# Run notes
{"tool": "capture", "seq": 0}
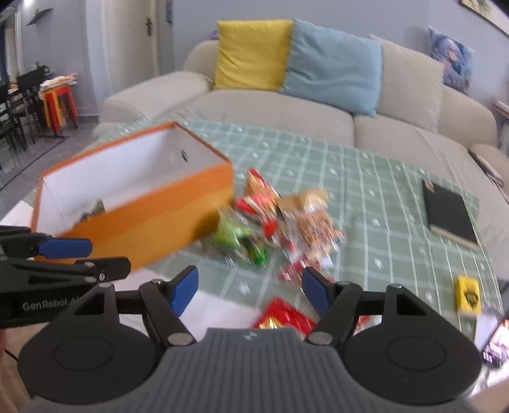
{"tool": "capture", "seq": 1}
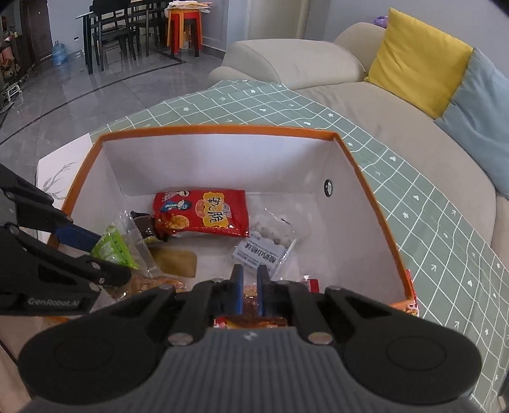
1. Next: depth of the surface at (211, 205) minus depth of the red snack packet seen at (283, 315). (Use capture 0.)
The surface at (211, 205) is 7.8 centimetres farther back.
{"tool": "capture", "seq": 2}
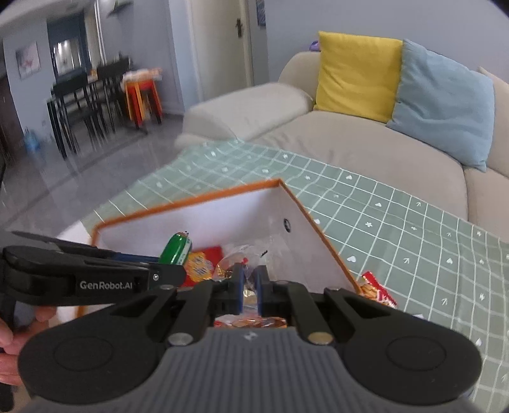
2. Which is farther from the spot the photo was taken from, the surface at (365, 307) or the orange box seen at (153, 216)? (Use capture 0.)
Looks like the orange box seen at (153, 216).
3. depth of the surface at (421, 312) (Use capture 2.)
27.1 centimetres.
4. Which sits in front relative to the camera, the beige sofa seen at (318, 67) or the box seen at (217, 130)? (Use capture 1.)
The box is nearer the lens.
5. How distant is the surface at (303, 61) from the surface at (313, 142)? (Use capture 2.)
Approximately 68.0 centimetres.
